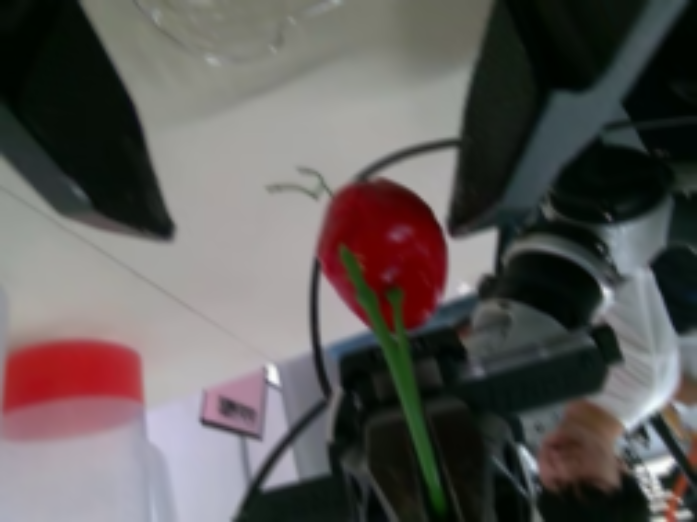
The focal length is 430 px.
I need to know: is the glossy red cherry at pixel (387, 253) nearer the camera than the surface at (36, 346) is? Yes
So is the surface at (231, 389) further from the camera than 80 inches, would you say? No
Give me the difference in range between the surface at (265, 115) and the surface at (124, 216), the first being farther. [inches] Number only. 9.4
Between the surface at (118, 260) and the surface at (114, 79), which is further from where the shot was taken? surface at (118, 260)
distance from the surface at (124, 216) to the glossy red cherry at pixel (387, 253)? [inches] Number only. 2.0
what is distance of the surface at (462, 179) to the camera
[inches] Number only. 3.5
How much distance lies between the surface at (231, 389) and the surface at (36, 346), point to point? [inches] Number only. 22.8
